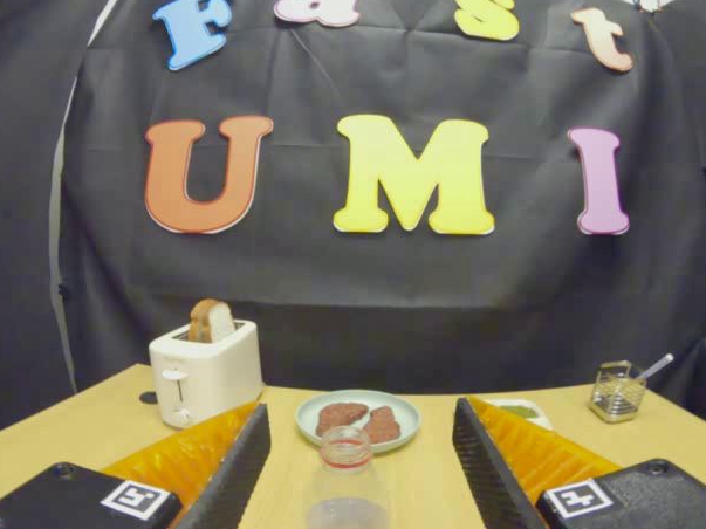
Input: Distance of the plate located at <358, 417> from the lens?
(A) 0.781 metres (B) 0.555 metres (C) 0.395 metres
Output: B
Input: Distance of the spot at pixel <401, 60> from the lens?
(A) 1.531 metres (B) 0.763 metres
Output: B
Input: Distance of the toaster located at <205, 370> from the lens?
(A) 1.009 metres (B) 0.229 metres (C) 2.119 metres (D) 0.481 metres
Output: D
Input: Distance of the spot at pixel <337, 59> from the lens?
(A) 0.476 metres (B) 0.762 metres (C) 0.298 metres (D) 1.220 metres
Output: B
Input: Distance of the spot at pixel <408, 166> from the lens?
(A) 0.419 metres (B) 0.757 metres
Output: B
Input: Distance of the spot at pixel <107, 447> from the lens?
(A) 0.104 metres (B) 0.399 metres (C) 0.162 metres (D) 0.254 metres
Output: B
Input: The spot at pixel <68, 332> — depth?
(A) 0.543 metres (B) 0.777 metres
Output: B
